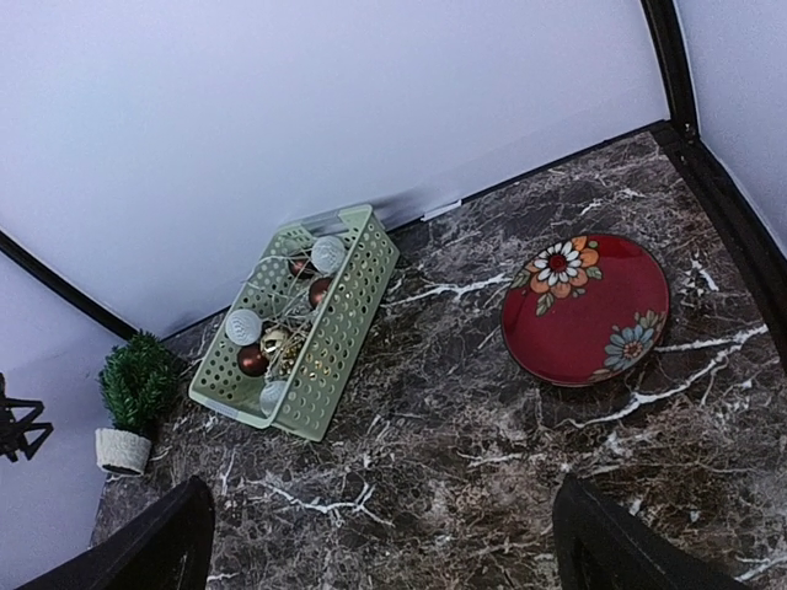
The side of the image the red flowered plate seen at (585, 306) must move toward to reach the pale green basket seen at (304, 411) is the left.
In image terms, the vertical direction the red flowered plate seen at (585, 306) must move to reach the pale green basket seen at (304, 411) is down.
